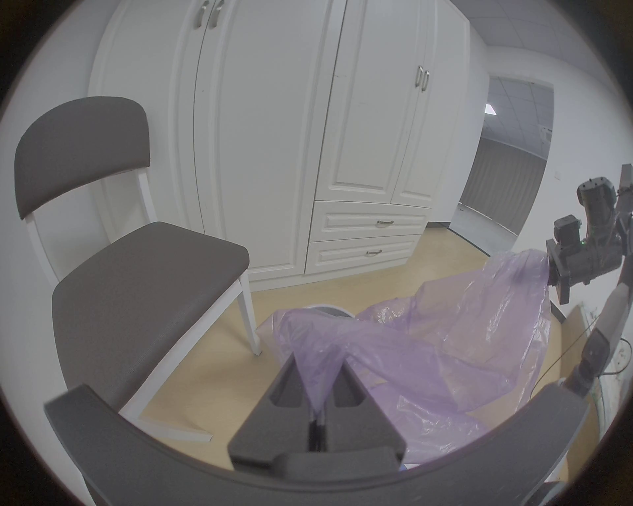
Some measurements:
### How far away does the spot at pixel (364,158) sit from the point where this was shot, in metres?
0.593 metres, roughly.

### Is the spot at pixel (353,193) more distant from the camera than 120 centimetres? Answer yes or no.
No.

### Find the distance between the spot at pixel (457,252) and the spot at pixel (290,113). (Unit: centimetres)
Roughly 199.1 centimetres in a straight line.

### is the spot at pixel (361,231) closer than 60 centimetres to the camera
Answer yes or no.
No.

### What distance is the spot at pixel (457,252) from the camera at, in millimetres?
Approximately 1527 millimetres.

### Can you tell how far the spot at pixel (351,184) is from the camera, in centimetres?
Maybe 64.5 centimetres.

